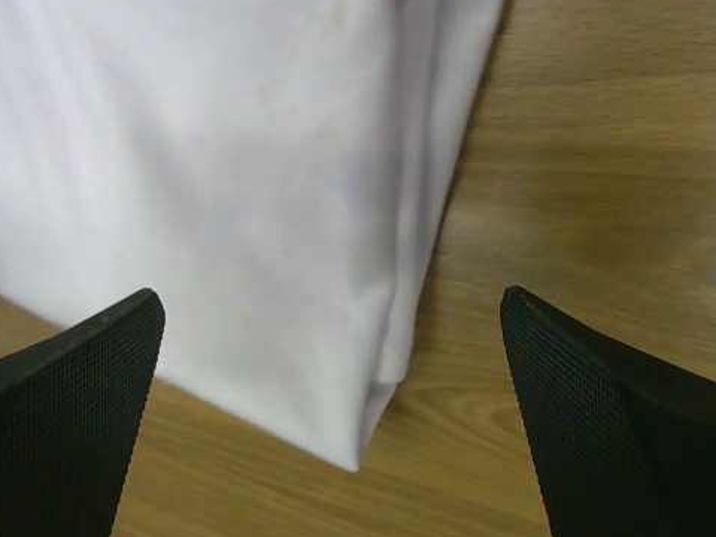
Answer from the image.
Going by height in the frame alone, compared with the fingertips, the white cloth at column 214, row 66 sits higher.
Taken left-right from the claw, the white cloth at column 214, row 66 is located 3.9 cm left.
